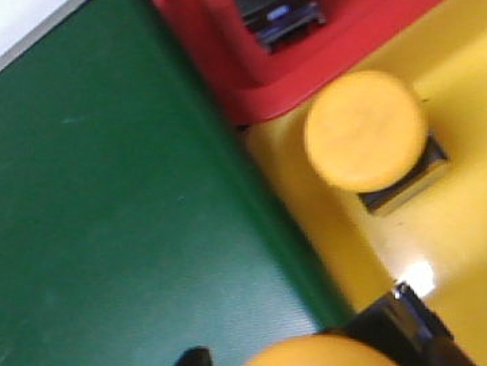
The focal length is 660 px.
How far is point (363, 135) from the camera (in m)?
0.205
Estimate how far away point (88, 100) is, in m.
0.237
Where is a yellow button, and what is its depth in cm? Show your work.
Pixel: (364, 133)
Edge pixels: (321, 175), (407, 88)
Size in pixels = sqrt((407 - 321)^2 + (175 - 88)^2) = 122 px
Real size ≈ 3.8 cm
Depth = focal length * real size / size in pixels = 660 * 3.8 / 122 = 20.6 cm
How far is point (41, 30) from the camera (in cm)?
24.4
